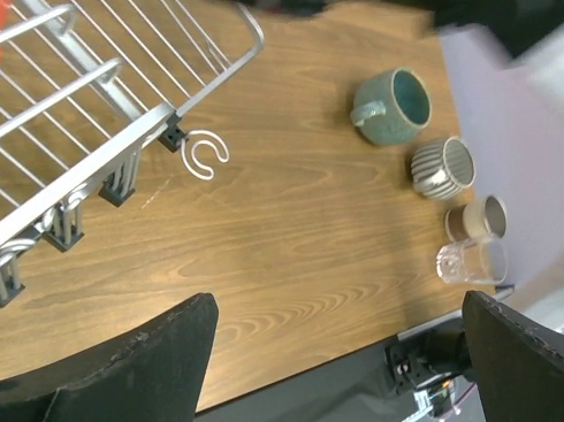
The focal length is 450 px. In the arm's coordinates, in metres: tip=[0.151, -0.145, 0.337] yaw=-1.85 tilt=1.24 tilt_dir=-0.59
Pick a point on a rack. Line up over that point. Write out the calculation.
Rack: pixel (33, 152)
Going straight down, the gripper lands at: (91, 336)
Offset right in the picture ≈ -0.066 m
Offset up in the picture ≈ 0.150 m
Picture right, in the arm's axes = (cos(yaw), sin(yaw)) = (cos(-1.85), sin(-1.85)) = (-0.276, -0.961)
Picture up, in the arm's axes = (-sin(yaw), cos(yaw)) = (0.961, -0.276)
Move = offset right × picture right + offset up × picture up = -0.066 × (-0.276, -0.961) + 0.150 × (0.961, -0.276) = (0.162, 0.022) m
Target = tip + move = (0.151, -0.145) + (0.162, 0.022) = (0.313, -0.123) m
Distance to move = √(0.162² + 0.022²) = 0.163 m
Lined up to begin with (within 0.02 m)? 0.163 ≥ 0.02, so no
